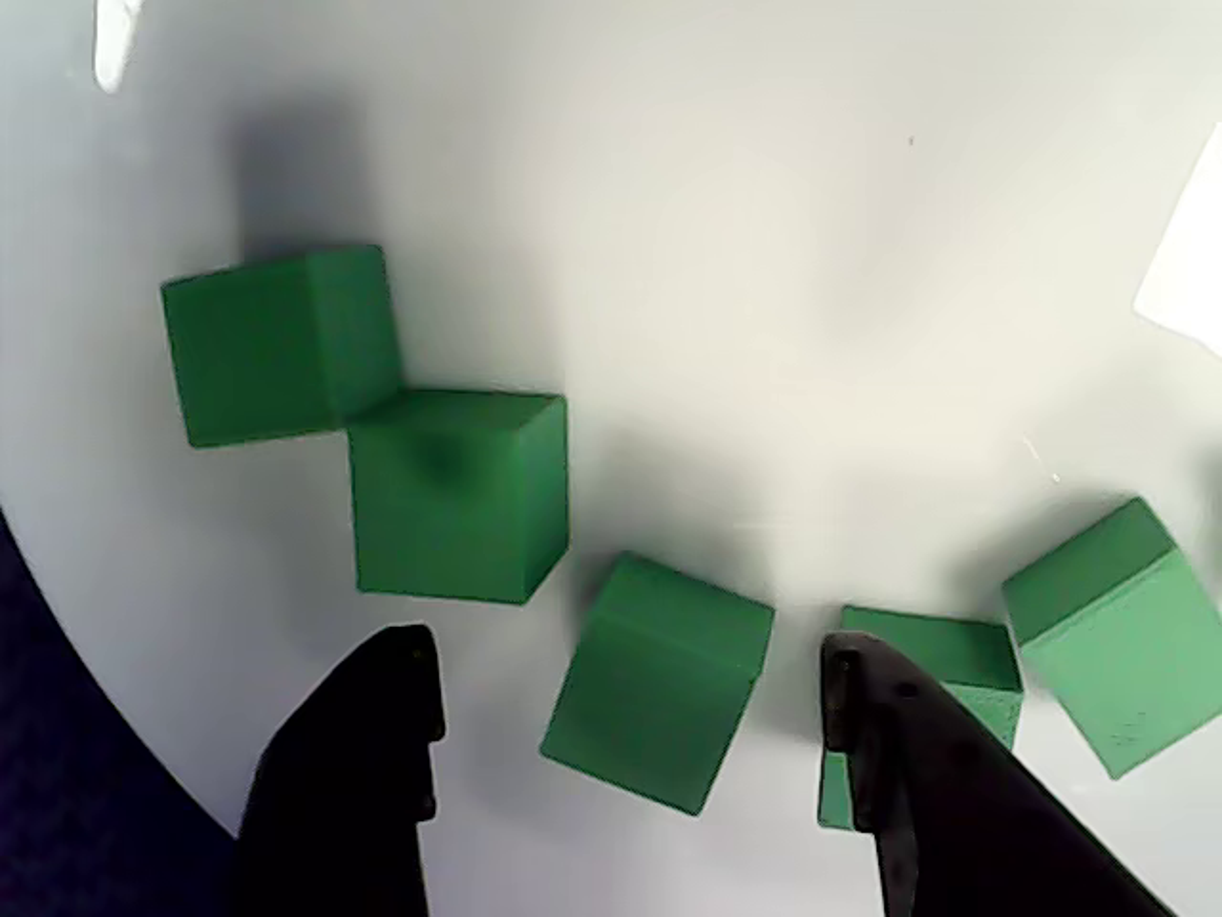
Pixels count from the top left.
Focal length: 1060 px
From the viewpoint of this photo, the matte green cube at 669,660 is 12 cm away.
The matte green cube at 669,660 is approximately 2 cm in width.
